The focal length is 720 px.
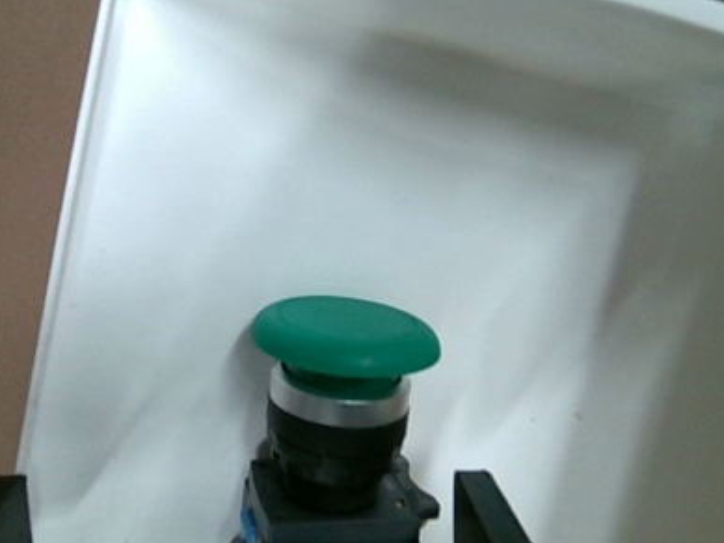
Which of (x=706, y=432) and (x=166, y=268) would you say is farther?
(x=706, y=432)

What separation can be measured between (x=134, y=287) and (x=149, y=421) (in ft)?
0.108

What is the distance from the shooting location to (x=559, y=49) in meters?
0.141

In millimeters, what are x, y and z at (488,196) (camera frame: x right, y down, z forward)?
(30, -18, 175)

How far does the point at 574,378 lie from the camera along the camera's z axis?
0.615 feet

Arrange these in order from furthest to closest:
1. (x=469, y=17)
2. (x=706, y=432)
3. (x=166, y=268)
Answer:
(x=706, y=432) → (x=166, y=268) → (x=469, y=17)

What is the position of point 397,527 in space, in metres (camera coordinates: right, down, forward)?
(0.007, 0.051, 0.149)

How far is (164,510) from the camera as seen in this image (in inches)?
6.72

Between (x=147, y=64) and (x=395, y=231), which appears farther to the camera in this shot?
(x=395, y=231)

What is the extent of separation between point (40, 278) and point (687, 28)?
19.2 centimetres

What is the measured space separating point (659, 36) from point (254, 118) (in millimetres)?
78

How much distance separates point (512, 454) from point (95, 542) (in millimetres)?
105

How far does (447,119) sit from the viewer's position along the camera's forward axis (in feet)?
0.540

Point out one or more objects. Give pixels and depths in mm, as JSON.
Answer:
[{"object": "button", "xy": [339, 467], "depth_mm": 143}]

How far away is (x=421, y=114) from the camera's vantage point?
0.163 metres

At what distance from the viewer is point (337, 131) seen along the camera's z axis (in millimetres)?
159

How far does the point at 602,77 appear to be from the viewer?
0.156 metres

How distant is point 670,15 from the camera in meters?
0.114
